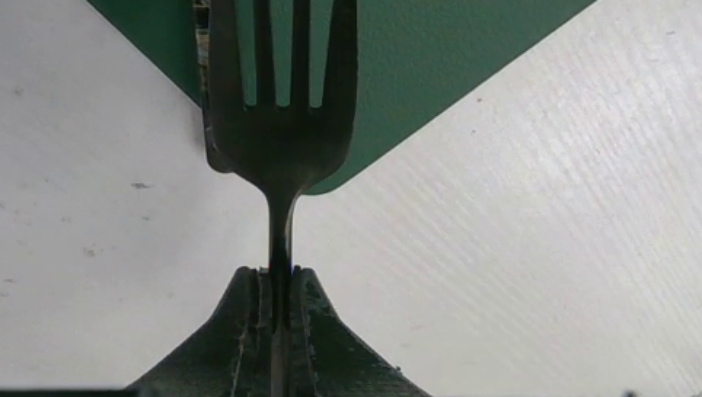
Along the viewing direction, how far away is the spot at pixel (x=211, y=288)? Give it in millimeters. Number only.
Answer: 240
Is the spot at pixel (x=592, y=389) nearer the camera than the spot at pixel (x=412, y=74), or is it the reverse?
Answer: spot at pixel (x=412, y=74)
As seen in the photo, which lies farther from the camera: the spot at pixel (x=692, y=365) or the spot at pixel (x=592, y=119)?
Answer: spot at pixel (x=692, y=365)
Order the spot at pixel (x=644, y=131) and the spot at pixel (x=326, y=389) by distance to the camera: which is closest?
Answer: spot at pixel (x=326, y=389)
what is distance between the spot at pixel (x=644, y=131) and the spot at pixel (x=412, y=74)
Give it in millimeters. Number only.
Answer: 90
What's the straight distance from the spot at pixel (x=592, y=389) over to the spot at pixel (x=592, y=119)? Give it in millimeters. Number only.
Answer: 157
